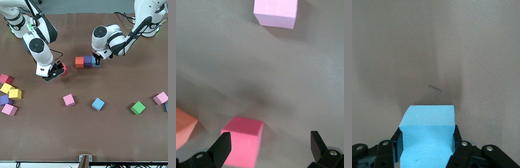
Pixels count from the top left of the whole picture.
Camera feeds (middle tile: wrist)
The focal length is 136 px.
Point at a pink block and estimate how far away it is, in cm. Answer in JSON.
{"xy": [276, 12], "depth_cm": 19.1}
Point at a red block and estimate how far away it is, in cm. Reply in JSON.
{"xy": [242, 140], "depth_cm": 21.4}
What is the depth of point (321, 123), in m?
0.268
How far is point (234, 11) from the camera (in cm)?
24.4
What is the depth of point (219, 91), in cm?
26.7
